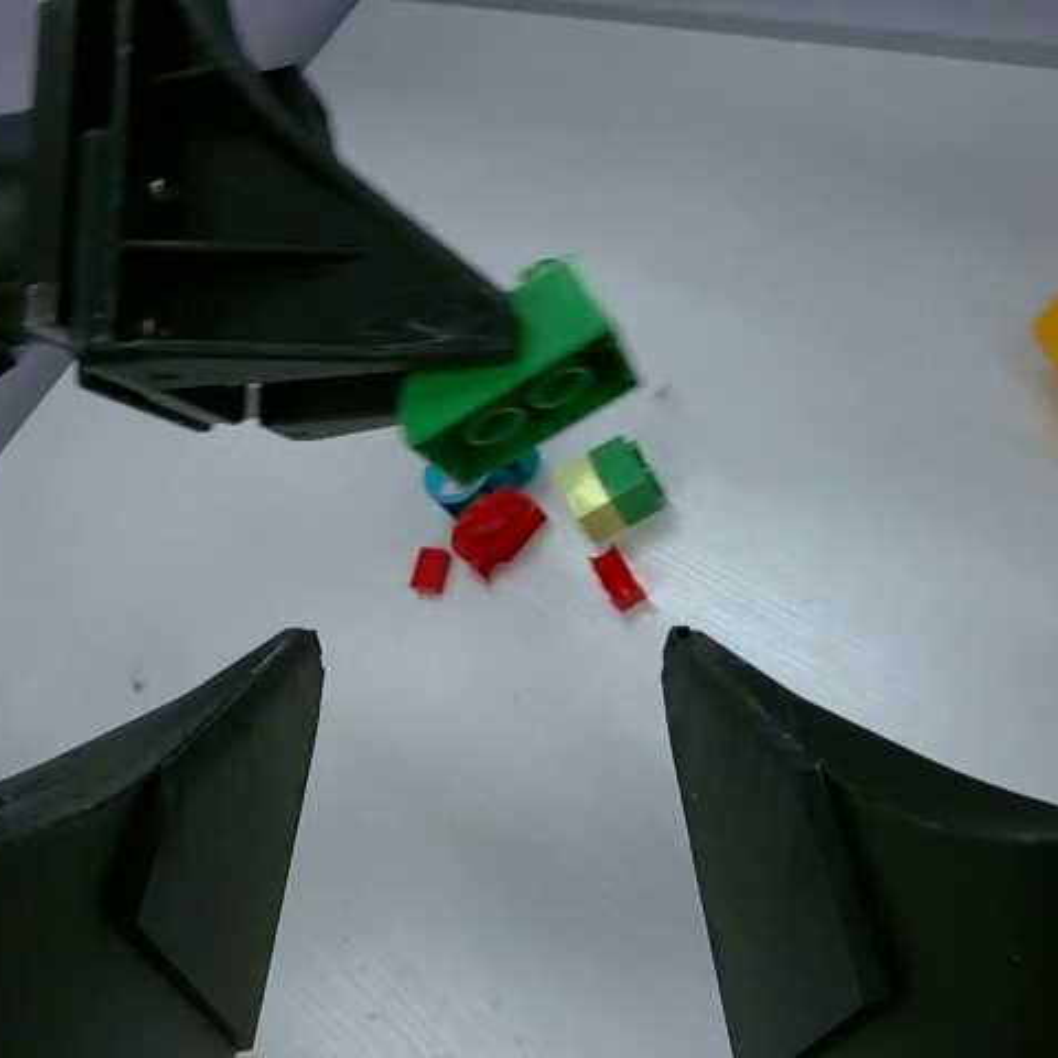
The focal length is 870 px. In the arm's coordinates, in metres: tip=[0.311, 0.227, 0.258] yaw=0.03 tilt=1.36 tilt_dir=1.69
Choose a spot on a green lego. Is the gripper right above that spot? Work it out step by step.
Green lego: pixel (474, 419)
Where the gripper would land: (730, 848)
Offset right in the image ≈ -0.006 m
Offset up in the image ≈ 0.053 m
Image right, in the arm's axes = (cos(yaw), sin(yaw)) = (cos(0.03), sin(0.03)) = (1.000, 0.030)
Image up, in the arm's axes = (-sin(yaw), cos(yaw)) = (-0.030, 1.000)
Move = offset right * image right + offset up * image up = -0.006 * (1.000, 0.030) + 0.053 * (-0.030, 1.000) = (-0.008, 0.053) m
Target = tip + move = (0.311, 0.227) + (-0.008, 0.053) = (0.303, 0.280) m
Distance to move = sqrt((-0.008)^2 + 0.053^2) = 0.054 m
Lined up (within 0.02 m)? 0.054 >= 0.02, so no
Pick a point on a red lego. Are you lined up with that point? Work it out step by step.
Red lego: pixel (503, 519)
Where the gripper would land: (730, 848)
Offset right in the image ≈ -0.091 m
Offset up in the image ≈ 0.162 m
Image right, in the arm's axes = (cos(yaw), sin(yaw)) = (cos(0.03), sin(0.03)) = (1.000, 0.030)
Image up, in the arm's axes = (-sin(yaw), cos(yaw)) = (-0.030, 1.000)
Move = offset right * image right + offset up * image up = -0.091 * (1.000, 0.030) + 0.162 * (-0.030, 1.000) = (-0.096, 0.159) m
Target = tip + move = (0.311, 0.227) + (-0.096, 0.159) = (0.215, 0.386) m
Distance to move = sqrt((-0.096)^2 + 0.159^2) = 0.186 m
Lined up (within 0.02 m)? 0.186 >= 0.02, so no
